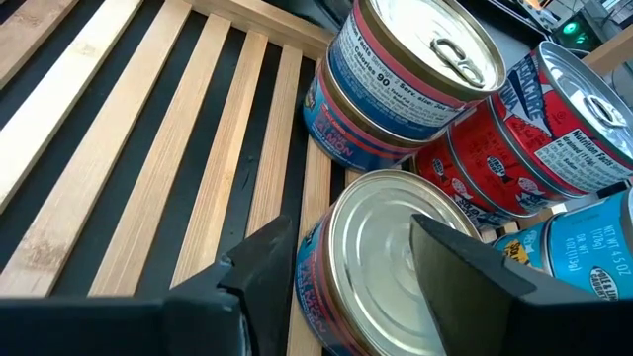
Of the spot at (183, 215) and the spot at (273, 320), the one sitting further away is the spot at (183, 215).
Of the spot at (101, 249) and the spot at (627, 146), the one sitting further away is the spot at (627, 146).
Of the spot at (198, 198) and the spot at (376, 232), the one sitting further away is the spot at (198, 198).
